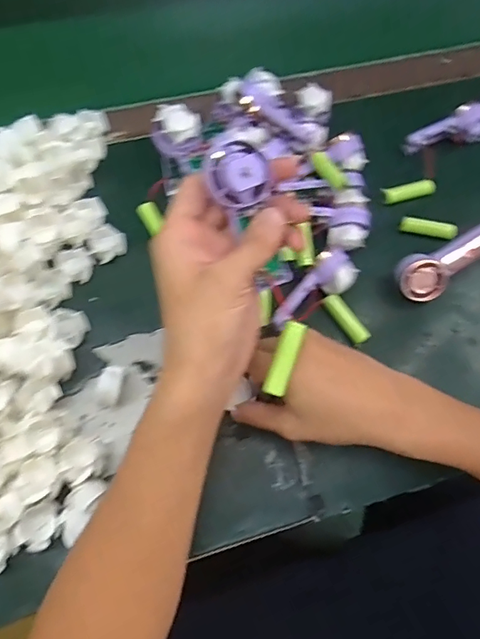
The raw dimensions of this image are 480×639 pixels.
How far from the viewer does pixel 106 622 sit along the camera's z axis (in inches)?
11.12

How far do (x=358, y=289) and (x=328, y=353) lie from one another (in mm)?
137

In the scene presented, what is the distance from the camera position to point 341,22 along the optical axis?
4.832 feet

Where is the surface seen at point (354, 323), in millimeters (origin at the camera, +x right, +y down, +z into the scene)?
(102, 4, 420)

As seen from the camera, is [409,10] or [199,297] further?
[409,10]

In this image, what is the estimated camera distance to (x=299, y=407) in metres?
0.336

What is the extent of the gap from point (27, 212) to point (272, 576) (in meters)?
0.448

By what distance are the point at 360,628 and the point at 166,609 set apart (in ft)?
0.924

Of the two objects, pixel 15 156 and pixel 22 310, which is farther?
pixel 15 156

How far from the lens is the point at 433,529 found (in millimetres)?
516

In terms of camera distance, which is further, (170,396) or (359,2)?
(359,2)

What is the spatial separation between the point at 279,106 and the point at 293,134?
0.036m

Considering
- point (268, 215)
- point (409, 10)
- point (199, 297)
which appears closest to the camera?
point (199, 297)

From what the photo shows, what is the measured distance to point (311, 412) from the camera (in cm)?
33.6

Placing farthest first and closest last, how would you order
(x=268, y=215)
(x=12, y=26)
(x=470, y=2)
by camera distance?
1. (x=470, y=2)
2. (x=12, y=26)
3. (x=268, y=215)

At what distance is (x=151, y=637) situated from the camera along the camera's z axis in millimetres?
310

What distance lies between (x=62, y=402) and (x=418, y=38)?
1465mm

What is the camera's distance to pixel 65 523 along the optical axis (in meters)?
0.345

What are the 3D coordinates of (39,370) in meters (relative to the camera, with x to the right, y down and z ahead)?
(-0.148, 0.038, 0.351)

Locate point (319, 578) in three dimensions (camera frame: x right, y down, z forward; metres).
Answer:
(0.087, 0.281, 0.519)

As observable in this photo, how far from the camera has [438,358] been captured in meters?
0.427

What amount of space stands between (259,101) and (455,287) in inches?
10.00

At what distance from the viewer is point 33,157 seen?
431 mm
